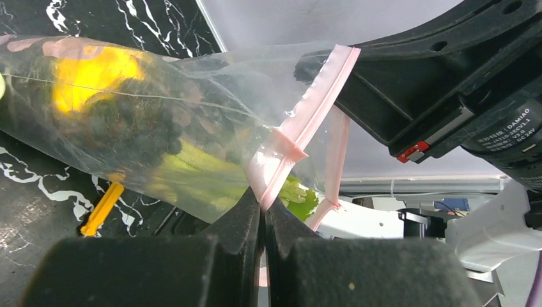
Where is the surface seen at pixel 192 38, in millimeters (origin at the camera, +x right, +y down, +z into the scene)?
(-131, -209, 489)

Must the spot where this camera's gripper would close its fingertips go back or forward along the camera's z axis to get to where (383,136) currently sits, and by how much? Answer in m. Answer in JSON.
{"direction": "forward", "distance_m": 0.036}

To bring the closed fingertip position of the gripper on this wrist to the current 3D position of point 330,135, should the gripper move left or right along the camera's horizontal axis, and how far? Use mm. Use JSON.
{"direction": "right", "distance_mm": 51}

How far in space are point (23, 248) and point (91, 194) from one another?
0.08 meters

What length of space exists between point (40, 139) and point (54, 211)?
10.1 cm

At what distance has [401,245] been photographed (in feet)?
0.11

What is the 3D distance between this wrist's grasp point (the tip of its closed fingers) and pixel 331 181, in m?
0.09

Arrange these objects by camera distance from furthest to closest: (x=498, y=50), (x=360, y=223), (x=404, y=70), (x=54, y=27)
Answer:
(x=360, y=223) → (x=54, y=27) → (x=404, y=70) → (x=498, y=50)

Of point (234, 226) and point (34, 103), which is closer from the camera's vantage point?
point (234, 226)

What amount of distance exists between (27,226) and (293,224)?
1.065 feet

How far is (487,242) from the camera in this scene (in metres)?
0.30

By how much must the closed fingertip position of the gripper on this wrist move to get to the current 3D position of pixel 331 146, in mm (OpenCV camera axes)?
(52, -25, 59)

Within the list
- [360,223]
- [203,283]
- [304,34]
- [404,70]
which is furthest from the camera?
[304,34]

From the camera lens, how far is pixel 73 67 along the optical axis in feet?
0.71

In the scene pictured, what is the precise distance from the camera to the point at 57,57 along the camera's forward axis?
0.725 ft

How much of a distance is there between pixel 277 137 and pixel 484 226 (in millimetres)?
317

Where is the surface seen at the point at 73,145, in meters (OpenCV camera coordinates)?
(-0.162, -0.009, 0.229)

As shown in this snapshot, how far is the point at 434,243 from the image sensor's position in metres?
0.03

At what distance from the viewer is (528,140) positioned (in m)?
0.16

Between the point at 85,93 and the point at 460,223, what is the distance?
441mm

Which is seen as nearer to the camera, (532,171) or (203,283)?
(203,283)

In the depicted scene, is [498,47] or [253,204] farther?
[498,47]

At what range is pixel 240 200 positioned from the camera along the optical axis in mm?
113

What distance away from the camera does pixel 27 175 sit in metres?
0.28

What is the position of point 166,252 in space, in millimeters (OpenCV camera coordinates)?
(-12, 11, 33)

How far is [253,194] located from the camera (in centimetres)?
11.9
